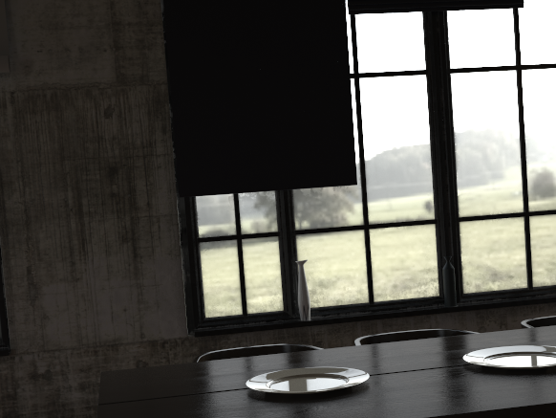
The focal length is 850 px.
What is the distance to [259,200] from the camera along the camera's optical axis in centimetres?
576

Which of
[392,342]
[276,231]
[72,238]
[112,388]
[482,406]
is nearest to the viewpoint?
[482,406]

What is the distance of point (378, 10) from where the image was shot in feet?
19.1

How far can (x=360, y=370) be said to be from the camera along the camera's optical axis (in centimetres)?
368

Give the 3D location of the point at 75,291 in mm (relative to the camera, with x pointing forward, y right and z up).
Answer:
(5421, -1307, -531)

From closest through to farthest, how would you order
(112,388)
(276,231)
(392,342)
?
(112,388)
(392,342)
(276,231)

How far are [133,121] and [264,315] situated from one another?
5.09 ft

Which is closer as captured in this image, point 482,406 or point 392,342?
point 482,406

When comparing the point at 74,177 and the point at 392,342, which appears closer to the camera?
the point at 392,342

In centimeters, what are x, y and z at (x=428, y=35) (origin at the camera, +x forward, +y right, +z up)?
(599, 104, 119)

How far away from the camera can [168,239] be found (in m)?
5.54

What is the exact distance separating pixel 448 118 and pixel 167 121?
6.41 feet

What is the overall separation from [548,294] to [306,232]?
6.02 feet

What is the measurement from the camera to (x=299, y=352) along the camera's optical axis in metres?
4.42

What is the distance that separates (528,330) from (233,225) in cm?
208

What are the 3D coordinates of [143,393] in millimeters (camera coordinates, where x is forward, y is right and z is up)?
(3629, -585, -803)

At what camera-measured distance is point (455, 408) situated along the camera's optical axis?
298 centimetres

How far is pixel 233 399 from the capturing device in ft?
11.1

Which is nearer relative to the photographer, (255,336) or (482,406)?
(482,406)

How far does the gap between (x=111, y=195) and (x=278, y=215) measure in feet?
3.71

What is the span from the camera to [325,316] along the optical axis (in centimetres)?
580

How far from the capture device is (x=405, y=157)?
5959mm

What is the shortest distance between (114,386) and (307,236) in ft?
7.53
